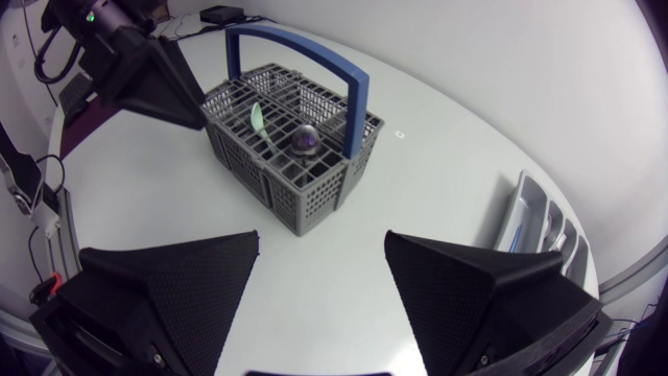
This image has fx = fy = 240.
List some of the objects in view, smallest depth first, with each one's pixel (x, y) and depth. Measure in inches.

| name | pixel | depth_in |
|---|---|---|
| gray cutlery basket | [300, 194] | 8.3 |
| metal spoon | [306, 141] | 8.9 |
| green spoon | [256, 115] | 9.5 |

